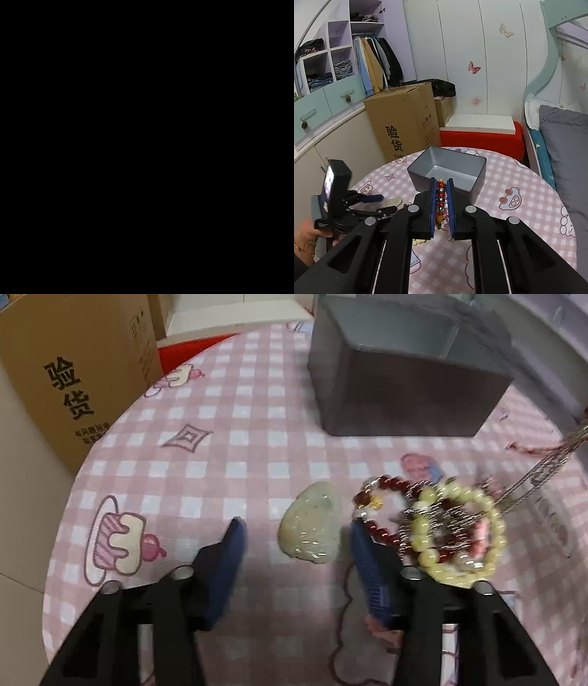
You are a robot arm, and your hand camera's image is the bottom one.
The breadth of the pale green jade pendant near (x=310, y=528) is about 3.1 cm.
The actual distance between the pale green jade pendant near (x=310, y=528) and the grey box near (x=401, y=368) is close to 9.7 cm.
